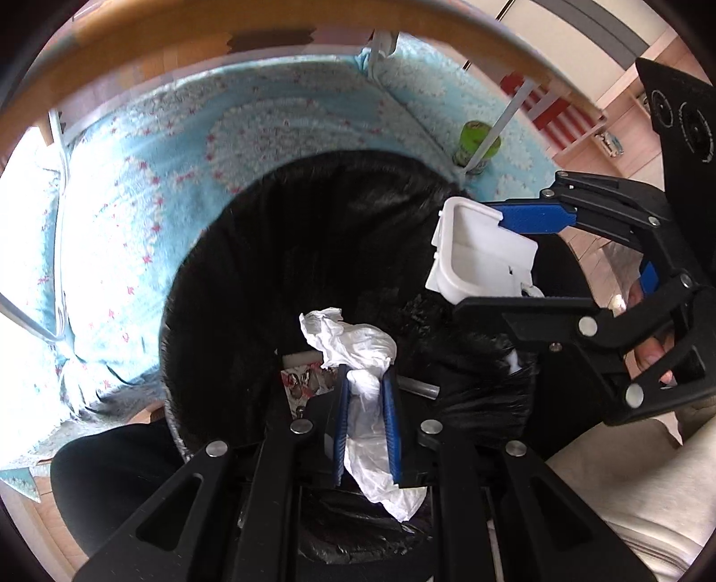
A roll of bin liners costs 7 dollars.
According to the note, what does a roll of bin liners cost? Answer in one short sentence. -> A roll of bin liners costs 7 dollars.
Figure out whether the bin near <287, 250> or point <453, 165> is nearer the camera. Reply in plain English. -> I'd say the bin near <287, 250>.
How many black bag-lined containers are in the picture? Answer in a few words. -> Just one container.
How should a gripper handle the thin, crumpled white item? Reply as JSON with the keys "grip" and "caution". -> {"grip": "pinch it gently between the jaws", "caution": "avoid pulling hard, as it may tear"}
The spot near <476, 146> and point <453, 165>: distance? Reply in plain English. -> Around 7.0 centimeters, point to point.
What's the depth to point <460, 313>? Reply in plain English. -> Its depth is about 9.5 centimeters.
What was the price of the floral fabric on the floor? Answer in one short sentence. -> The photo can't tell us what the floral fabric cost.
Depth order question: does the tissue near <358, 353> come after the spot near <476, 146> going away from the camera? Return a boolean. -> False
